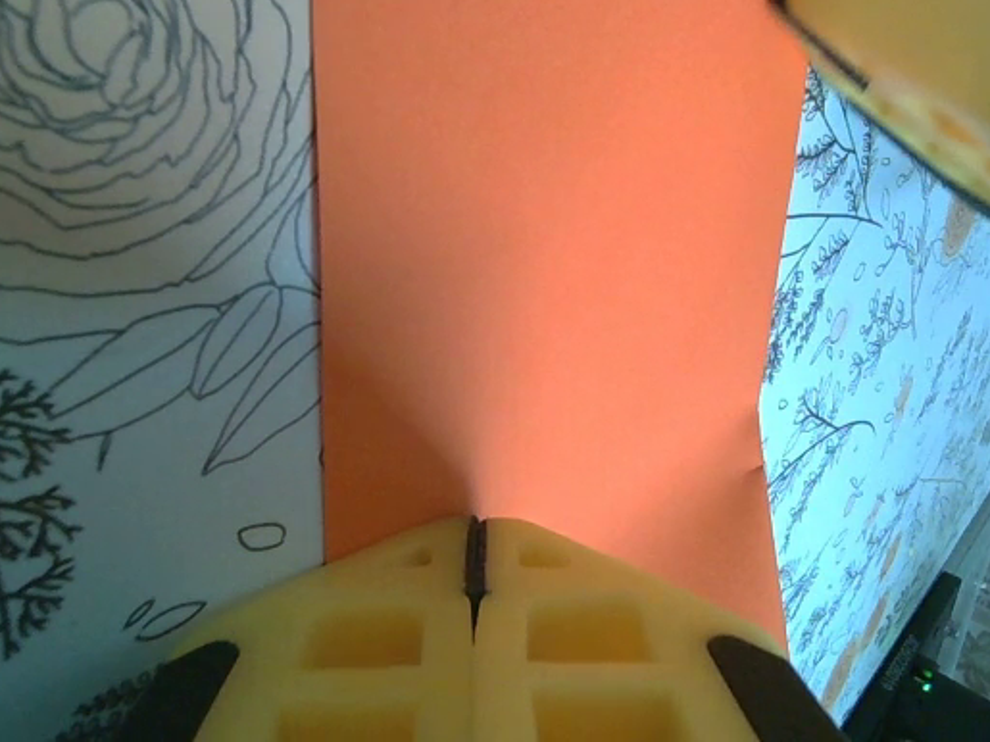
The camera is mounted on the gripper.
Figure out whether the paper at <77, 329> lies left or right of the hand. Left
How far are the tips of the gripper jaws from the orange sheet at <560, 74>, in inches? Approx. 2 inches
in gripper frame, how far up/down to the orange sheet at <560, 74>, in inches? Up by 2 inches
